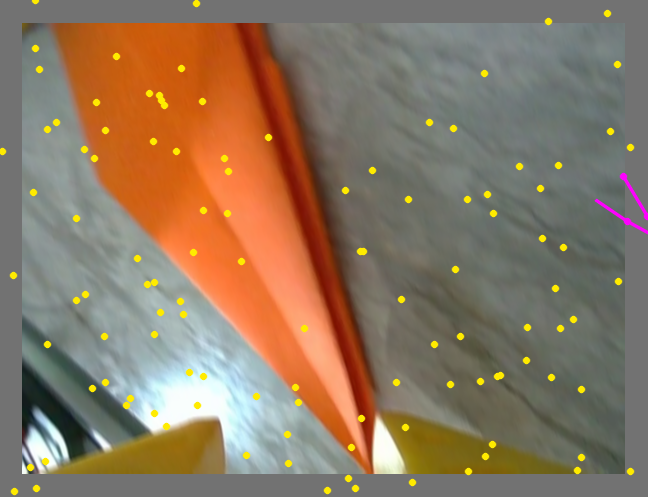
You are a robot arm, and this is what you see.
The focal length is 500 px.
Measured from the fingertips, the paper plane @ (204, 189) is 6.9 cm away.
